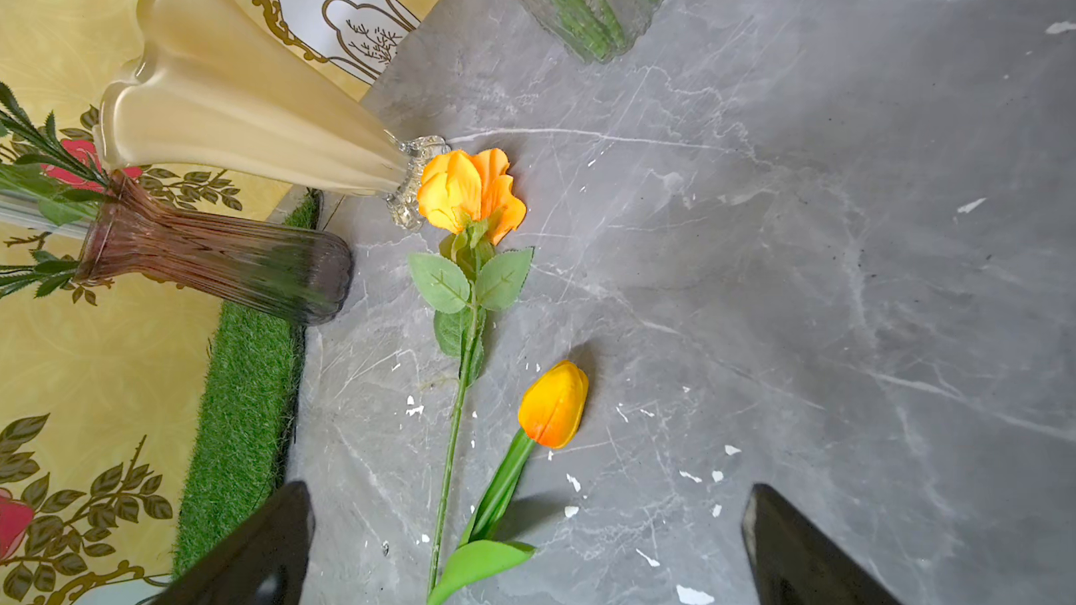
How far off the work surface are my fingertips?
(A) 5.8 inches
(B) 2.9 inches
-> (A)
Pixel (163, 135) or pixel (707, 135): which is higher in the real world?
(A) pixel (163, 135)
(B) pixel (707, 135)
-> (A)
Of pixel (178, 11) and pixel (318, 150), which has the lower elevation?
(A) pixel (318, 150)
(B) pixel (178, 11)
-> (A)
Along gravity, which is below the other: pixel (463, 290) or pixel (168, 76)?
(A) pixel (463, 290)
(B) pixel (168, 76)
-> (A)
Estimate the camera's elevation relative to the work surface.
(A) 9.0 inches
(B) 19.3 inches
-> (A)
